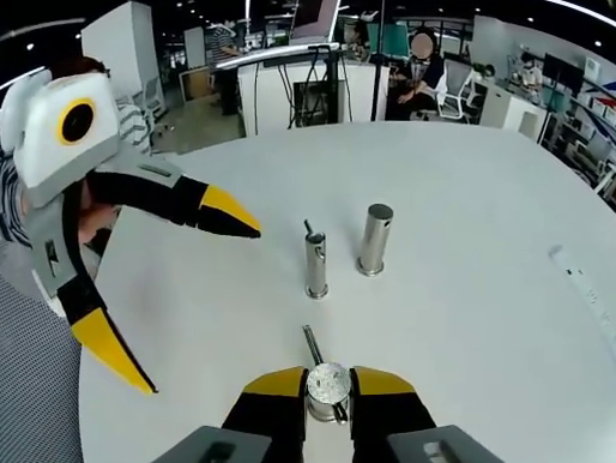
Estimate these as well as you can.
Point (421, 324) is at a depth of 18 cm.
For point (186, 402) versus point (137, 344), the deeper object is point (137, 344).
The nearer to the camera, of point (180, 161) and point (420, 359), is point (420, 359).
Between point (338, 254) and point (314, 330), the nearer to the camera turns out to be point (314, 330).
